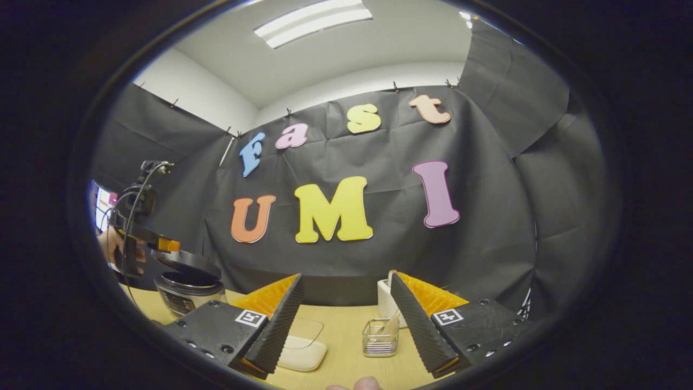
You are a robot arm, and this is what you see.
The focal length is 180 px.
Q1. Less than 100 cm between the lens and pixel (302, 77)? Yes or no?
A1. no

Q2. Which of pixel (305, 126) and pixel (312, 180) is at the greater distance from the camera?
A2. pixel (305, 126)

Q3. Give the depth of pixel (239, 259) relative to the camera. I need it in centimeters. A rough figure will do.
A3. approx. 75 cm

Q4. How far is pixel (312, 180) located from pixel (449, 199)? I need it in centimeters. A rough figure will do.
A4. approx. 67 cm

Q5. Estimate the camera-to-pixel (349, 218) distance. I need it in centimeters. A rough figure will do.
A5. approx. 76 cm

